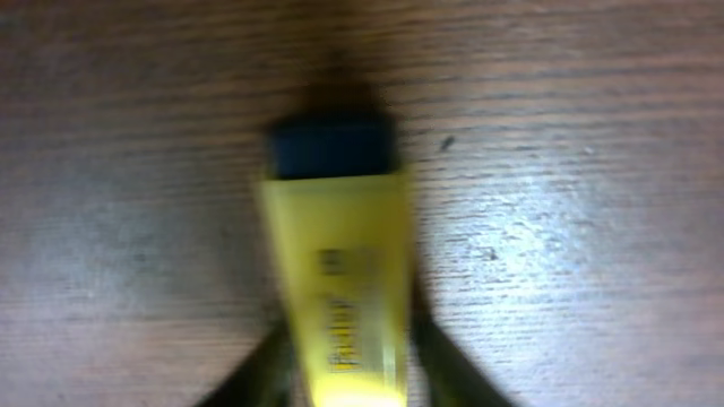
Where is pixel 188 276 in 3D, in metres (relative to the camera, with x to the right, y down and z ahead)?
(-0.041, 0.018, 0.088)

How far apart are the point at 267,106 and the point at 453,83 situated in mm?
35

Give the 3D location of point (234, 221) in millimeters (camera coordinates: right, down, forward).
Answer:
(-27, 4, 81)

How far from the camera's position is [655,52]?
0.064 meters

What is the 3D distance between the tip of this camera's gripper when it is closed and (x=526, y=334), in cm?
4.5

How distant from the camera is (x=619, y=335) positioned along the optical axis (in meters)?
0.097

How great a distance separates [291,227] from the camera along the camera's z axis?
69 millimetres

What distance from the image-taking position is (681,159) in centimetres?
7.3

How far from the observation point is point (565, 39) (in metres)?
0.063

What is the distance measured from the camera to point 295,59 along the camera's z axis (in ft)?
0.212

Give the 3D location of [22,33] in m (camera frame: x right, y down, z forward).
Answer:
(-0.058, -0.029, 0.063)

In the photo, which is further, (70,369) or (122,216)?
(70,369)

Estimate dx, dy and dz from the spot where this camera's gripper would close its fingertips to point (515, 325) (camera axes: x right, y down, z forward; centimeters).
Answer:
(4.1, -0.3, 0.1)

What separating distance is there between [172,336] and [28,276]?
0.036 m

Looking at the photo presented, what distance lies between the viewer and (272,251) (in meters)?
0.085

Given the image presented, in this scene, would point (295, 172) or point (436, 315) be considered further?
point (436, 315)

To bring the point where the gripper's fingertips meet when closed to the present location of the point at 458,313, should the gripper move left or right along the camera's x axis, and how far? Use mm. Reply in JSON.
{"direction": "right", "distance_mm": 26}

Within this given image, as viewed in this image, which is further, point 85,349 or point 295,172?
point 85,349

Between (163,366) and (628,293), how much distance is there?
0.413 ft

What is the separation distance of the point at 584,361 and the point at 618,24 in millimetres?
87

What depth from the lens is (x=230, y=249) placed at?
8.4 centimetres

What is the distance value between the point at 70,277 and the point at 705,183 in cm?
14.5

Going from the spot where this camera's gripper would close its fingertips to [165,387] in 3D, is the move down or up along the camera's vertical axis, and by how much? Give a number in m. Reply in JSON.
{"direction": "down", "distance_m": 0.020}

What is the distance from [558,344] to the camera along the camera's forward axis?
0.324 ft

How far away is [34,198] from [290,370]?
67 mm
